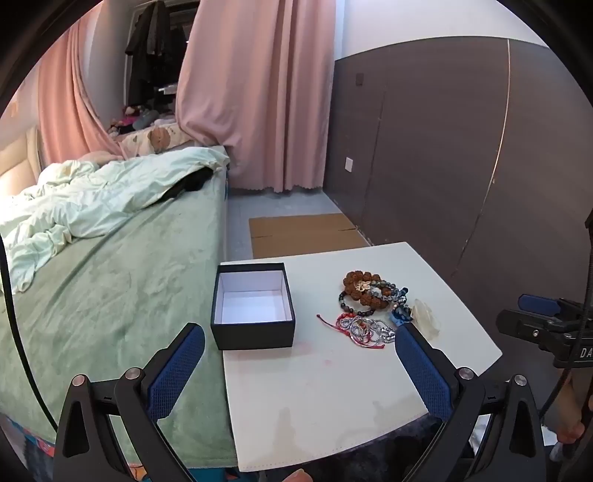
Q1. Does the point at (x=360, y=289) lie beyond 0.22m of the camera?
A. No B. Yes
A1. B. Yes

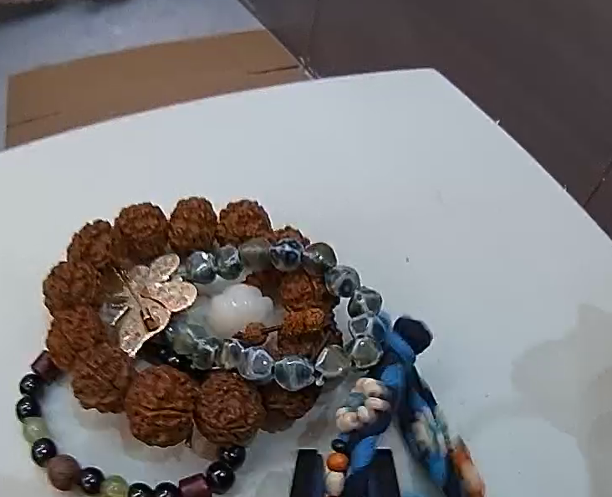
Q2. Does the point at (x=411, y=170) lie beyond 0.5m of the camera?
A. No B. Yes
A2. A. No

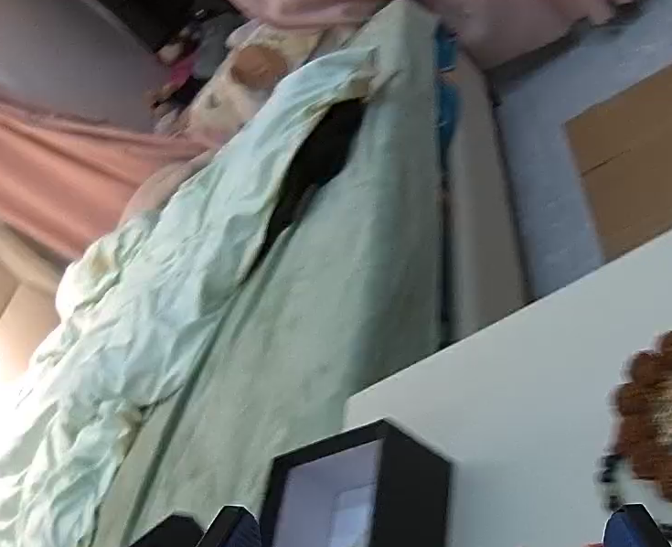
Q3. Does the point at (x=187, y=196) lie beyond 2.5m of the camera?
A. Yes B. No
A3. B. No

